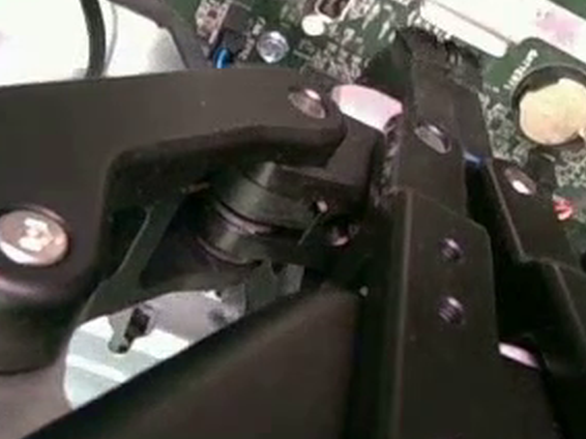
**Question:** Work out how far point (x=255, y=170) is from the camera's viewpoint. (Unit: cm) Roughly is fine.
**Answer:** 11

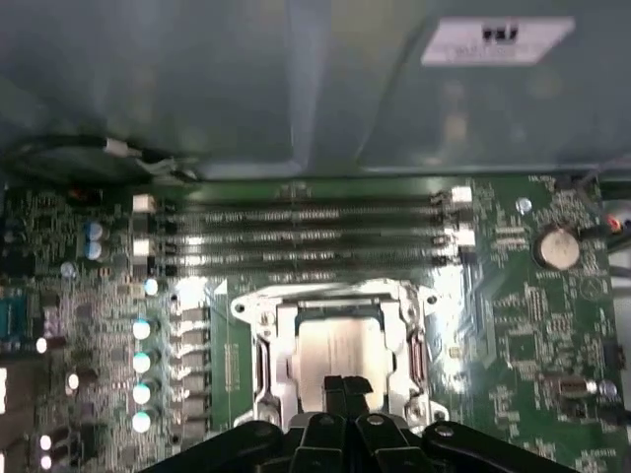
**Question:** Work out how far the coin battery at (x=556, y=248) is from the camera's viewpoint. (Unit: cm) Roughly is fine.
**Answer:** 19

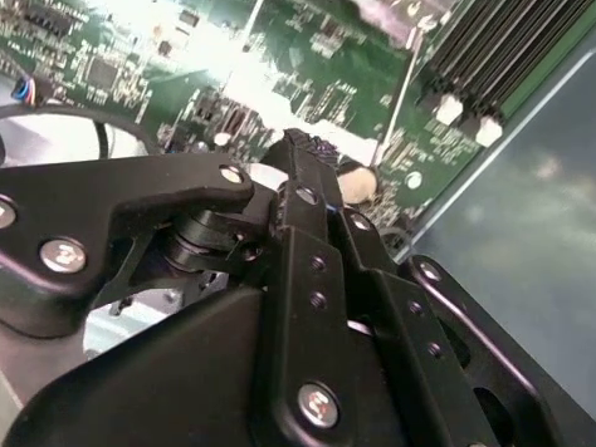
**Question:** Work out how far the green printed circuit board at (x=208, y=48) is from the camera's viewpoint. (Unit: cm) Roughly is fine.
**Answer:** 20

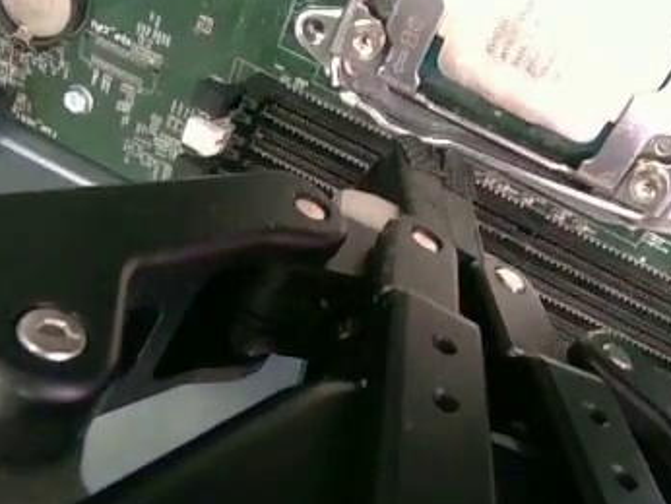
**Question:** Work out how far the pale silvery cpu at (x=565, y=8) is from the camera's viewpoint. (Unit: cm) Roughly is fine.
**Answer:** 15

